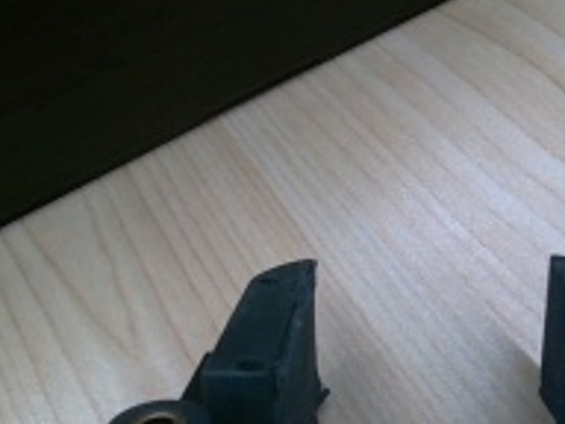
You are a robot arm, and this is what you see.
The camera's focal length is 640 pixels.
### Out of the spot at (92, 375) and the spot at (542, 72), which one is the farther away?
the spot at (542, 72)

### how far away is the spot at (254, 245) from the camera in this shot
about 12.7 cm

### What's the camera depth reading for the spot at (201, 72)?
about 13.6 cm

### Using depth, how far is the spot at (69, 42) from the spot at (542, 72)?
about 10.1 cm

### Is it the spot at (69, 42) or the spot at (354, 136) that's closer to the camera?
the spot at (69, 42)

